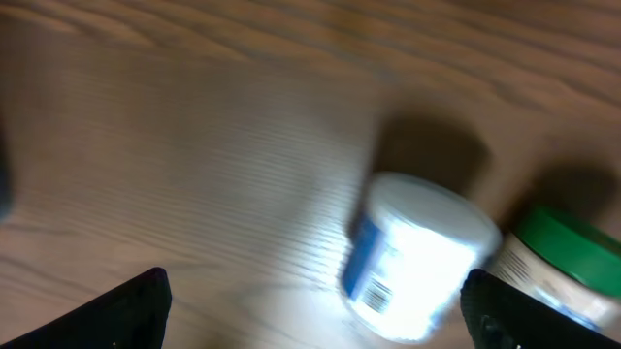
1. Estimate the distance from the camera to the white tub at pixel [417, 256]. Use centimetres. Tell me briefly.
The white tub at pixel [417, 256] sits about 18.1 centimetres away.
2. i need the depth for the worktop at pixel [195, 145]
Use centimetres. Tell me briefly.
Close to 25.2 centimetres.
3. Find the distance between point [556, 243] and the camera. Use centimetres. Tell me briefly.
Depth: 18.6 centimetres.
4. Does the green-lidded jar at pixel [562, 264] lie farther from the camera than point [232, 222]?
No.
